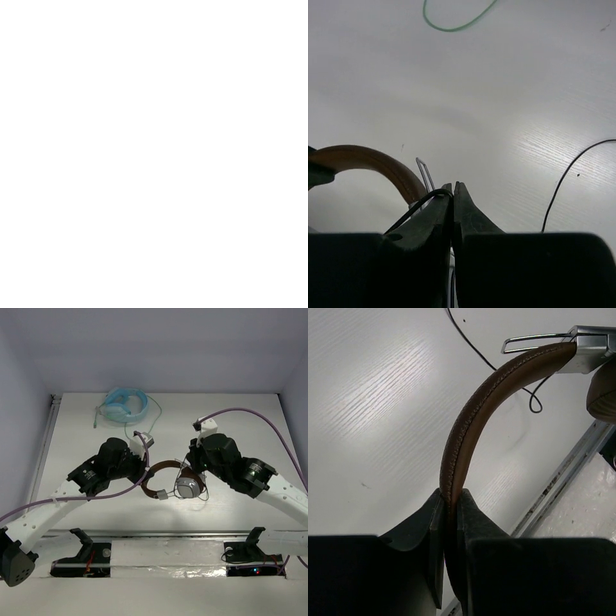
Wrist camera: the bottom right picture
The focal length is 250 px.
Q: By how much does the camera's distance to the spot at (369, 355) exceed its distance to the brown headband at (473, 417)?
A: 214 mm
Q: By how much does the camera's distance to the spot at (371, 361) exceed its distance to the spot at (605, 390)?
A: 201 mm
Q: By how much does the camera's distance to the spot at (442, 367) exceed its distance to the spot at (487, 390)?
A: 243 mm
Q: I'm trying to tell which is farther from the camera, the spot at (335, 366) or the spot at (467, 444).
A: the spot at (335, 366)
Q: What's the as-the-crow-flies distance from the brown headband at (473, 417) to the spot at (605, 390)?
A: 72 mm
Q: How far from the spot at (442, 367) is the spot at (335, 366)?
A: 139 mm
